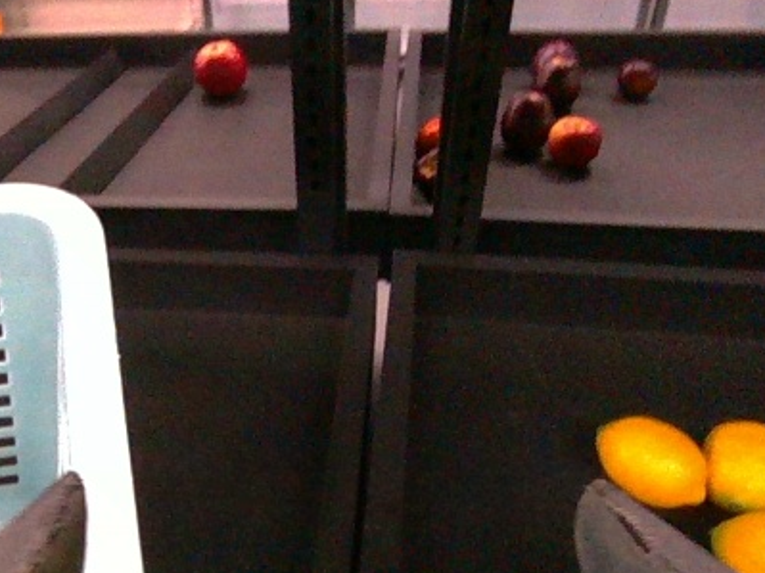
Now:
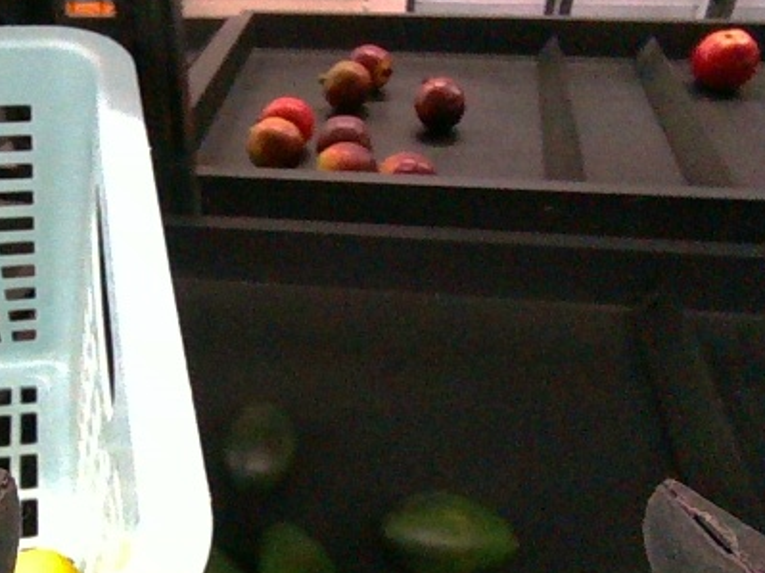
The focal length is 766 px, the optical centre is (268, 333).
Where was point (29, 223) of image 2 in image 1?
[3, 378]
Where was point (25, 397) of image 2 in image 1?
hidden
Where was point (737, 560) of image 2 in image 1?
on the gripper
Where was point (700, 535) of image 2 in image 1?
on the gripper
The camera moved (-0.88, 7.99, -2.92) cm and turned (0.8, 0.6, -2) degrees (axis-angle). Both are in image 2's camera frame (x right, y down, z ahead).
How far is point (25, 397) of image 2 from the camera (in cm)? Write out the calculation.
Same point in image 1: hidden, so can't triangulate
Depth by eye ≈ 44.4 cm
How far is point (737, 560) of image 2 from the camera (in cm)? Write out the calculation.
Same point in image 1: it moves with the camera, so can't triangulate
Depth by eye ≈ 8.2 cm
